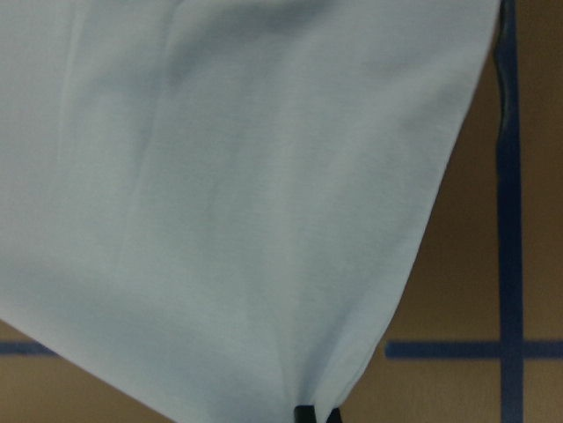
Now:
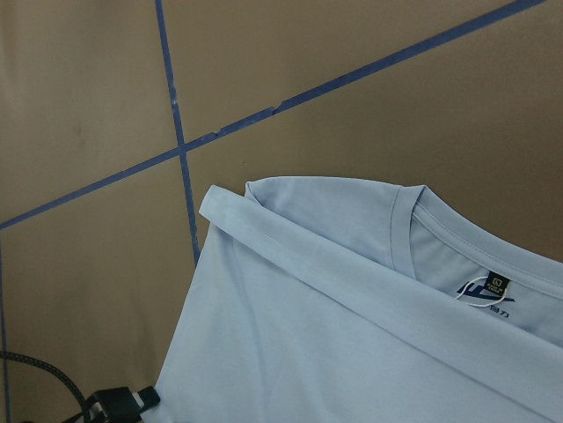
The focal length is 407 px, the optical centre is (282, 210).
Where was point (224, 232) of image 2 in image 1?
out of view
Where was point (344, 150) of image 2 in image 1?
out of view
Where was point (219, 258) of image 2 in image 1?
out of view
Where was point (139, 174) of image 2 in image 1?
out of view
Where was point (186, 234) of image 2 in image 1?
out of view
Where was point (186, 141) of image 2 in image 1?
out of view
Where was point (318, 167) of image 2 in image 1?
out of view
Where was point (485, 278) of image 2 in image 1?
out of view
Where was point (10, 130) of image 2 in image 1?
out of view
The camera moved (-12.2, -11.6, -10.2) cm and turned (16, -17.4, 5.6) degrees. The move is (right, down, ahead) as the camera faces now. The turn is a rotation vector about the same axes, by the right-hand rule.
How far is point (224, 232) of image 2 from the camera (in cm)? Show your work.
Same point in image 1: out of view, so can't triangulate
Depth ≈ 43.7 cm
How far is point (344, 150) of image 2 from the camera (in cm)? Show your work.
Same point in image 1: out of view, so can't triangulate
Depth ≈ 38.0 cm
